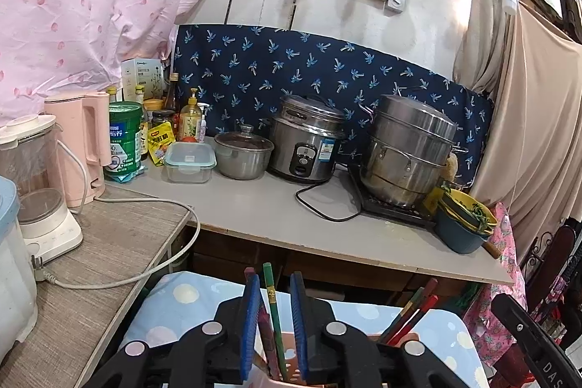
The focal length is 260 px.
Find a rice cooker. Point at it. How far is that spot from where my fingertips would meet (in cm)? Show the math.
Where the fingertips would meet: at (274, 278), depth ≈ 13.1 cm
Rice cooker: at (307, 134), depth ≈ 74.5 cm
Ahead = object depth - fingertip depth = 74.5 - 13.1 = 61.4 cm
Right of the fingertips ≈ 9.9 cm
Down from the fingertips ≈ -26.8 cm
Straight-line distance = √(ahead² + right² + down²) = √(61.4² + 9.9² + (-26.8)²) = 67.7 cm
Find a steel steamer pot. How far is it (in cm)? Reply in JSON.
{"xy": [409, 148], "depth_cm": 64.1}
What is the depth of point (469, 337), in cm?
40.5
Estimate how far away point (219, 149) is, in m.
0.75
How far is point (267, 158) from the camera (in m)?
0.79
